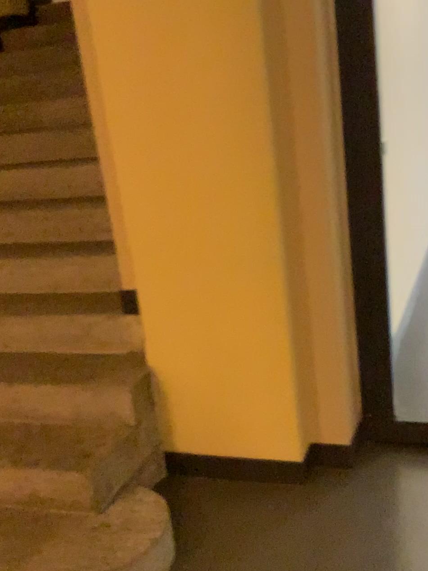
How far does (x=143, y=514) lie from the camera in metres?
2.25

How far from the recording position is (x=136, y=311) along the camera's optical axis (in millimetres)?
2608

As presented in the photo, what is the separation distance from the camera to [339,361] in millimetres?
2539

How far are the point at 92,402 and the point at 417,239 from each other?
276 centimetres

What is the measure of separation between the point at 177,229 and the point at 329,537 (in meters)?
1.11

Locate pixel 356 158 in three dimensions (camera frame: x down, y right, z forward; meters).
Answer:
(-0.43, 0.48, 2.46)

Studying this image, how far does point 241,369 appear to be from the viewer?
99.0 inches

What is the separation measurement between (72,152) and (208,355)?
184cm

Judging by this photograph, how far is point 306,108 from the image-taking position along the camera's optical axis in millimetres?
2296

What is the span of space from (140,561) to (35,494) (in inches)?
19.4

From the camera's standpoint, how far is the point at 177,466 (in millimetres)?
2711

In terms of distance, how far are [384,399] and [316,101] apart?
118 centimetres

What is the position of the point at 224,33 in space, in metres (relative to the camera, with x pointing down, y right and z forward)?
(-0.75, 0.03, 2.19)

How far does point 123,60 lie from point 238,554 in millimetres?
1592

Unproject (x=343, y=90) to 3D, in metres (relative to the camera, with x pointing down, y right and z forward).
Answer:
(-0.63, 0.42, 2.39)

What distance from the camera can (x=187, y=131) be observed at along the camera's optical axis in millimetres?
2326

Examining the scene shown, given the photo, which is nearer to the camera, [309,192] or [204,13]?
[204,13]

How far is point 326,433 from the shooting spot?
8.63ft

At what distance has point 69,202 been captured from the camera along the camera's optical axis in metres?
3.57
